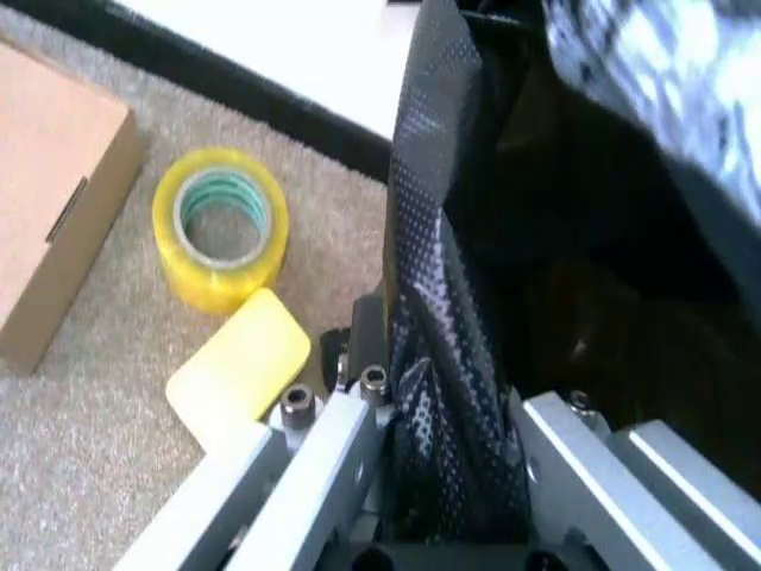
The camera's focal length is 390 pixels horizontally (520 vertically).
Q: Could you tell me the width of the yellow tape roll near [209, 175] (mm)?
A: Just about 118 mm.
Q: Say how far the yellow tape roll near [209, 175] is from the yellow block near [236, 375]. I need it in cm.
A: About 15.4 cm, straight-line.
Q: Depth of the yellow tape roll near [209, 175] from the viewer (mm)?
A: 382 mm, roughly.
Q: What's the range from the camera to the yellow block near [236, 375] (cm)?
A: I'd estimate 33.5 cm.
